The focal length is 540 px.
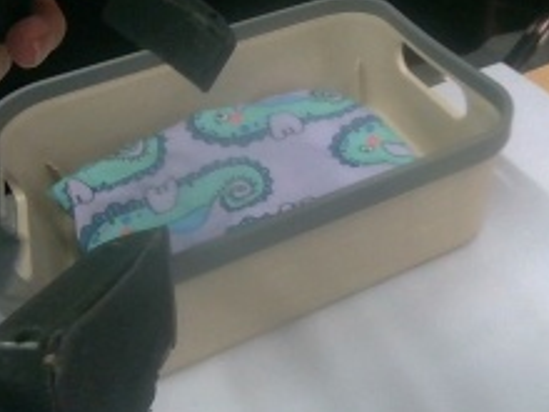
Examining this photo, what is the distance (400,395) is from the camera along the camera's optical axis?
0.259m

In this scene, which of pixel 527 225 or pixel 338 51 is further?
pixel 338 51

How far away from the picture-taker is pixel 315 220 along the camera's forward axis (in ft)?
0.803

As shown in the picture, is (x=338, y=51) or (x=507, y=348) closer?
(x=507, y=348)

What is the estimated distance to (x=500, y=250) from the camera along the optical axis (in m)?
0.311

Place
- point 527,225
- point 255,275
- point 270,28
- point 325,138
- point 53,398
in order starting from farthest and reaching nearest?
point 270,28 > point 325,138 > point 527,225 > point 255,275 > point 53,398

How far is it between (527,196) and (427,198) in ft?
0.363

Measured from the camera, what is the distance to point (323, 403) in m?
0.265

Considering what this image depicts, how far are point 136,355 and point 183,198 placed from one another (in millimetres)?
259

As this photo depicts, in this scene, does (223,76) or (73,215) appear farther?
(223,76)

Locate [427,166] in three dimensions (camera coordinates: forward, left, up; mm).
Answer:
(250, -73, 19)

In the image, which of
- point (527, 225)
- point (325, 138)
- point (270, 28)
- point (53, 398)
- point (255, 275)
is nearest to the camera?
point (53, 398)

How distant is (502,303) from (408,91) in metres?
0.167

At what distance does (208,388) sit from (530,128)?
29.0cm

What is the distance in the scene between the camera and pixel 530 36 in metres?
1.248

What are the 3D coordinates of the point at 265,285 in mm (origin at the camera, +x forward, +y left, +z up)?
(270, 4, -40)

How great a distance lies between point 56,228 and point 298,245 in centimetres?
17.7

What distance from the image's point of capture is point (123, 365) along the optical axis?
0.076 meters

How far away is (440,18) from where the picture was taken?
1.247 metres

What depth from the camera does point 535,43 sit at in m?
1.246

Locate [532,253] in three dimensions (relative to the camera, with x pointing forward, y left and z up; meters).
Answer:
(0.304, -0.153, -0.028)

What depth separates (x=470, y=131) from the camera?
0.313 metres

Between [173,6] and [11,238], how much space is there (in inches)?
3.75
